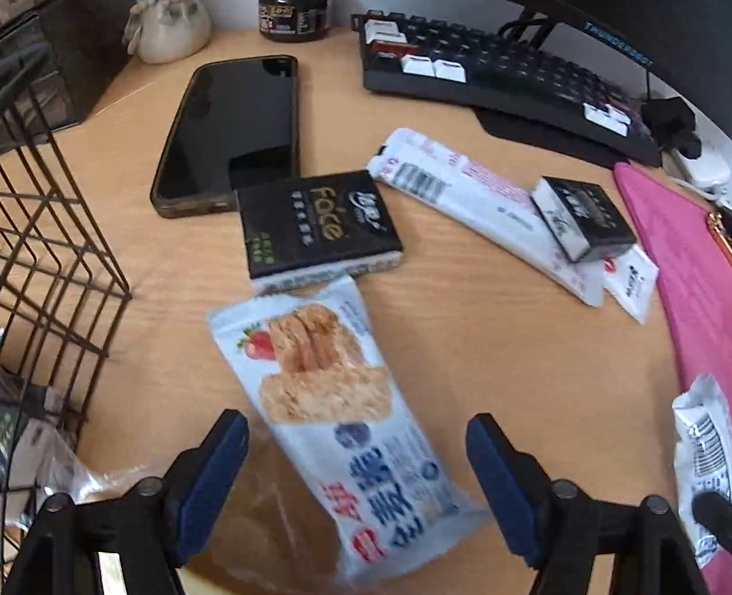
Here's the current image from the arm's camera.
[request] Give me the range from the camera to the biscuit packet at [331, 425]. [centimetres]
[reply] 10.4 cm
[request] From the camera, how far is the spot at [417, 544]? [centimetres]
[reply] 9.0 cm
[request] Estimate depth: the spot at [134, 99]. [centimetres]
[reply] 20.1 cm
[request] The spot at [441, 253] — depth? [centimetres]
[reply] 16.8 cm
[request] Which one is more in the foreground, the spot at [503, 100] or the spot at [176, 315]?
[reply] The spot at [176, 315]
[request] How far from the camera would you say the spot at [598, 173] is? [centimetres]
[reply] 23.0 cm
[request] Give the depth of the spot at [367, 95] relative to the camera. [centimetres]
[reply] 22.0 cm
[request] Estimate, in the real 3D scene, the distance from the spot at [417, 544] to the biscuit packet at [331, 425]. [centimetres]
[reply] 4.8 cm
